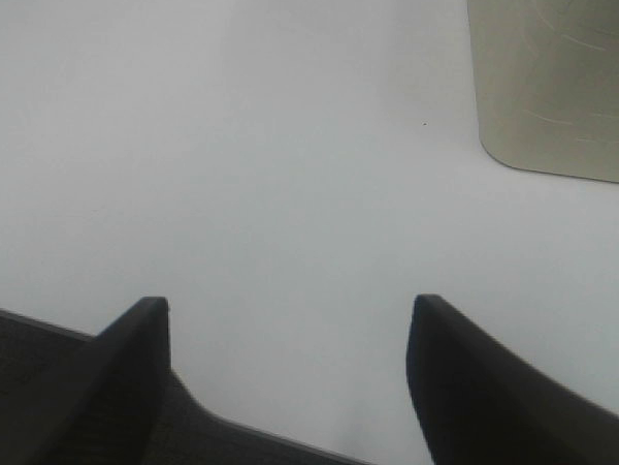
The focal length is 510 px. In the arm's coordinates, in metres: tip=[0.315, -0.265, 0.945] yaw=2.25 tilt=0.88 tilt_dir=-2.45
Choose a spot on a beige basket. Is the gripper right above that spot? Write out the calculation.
Beige basket: at (547, 67)
Where the gripper would land: (283, 430)
Gap right in the image ≈ 0.174 m
Gap up in the image ≈ 0.213 m
Image right, in the arm's axes = (cos(yaw), sin(yaw)) = (cos(2.25), sin(2.25)) = (-0.628, 0.778)
Image up, in the arm's axes = (-sin(yaw), cos(yaw)) = (-0.778, -0.628)
Move = gap right × image right + gap up × image up = 0.174 × (-0.628, 0.778) + 0.213 × (-0.778, -0.628) = (-0.275, 0.002) m
Target = tip + move = (0.315, -0.265) + (-0.275, 0.002) = (0.040, -0.263) m
Length of the move = √((-0.275)² + 0.002²) = 0.275 m
Lined up (within 0.02 m)? 0.275 ≥ 0.02, so no
